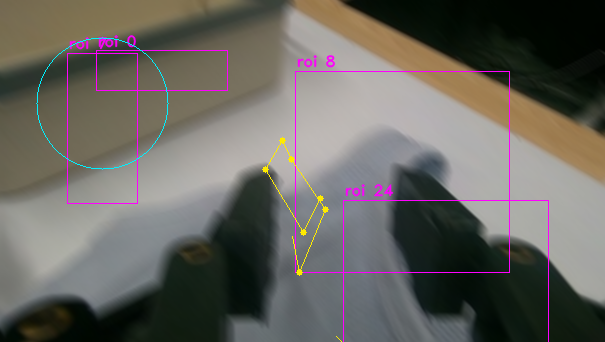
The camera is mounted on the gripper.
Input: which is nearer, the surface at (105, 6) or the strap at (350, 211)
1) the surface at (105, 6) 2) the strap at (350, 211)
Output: 2
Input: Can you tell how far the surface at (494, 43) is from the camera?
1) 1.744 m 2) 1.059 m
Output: 1
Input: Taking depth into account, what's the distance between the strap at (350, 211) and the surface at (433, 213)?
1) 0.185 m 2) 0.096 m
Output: 2
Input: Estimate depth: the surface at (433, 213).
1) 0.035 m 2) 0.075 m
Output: 2
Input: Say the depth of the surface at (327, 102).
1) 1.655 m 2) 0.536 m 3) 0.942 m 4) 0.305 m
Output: 4
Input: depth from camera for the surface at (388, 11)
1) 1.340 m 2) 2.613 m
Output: 1
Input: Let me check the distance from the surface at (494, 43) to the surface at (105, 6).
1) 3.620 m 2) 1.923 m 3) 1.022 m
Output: 2
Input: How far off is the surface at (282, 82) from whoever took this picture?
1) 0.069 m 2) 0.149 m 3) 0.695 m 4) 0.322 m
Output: 4
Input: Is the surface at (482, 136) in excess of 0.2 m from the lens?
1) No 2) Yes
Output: 2
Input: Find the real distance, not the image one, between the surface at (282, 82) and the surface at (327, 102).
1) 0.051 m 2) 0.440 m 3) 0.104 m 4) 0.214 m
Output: 1
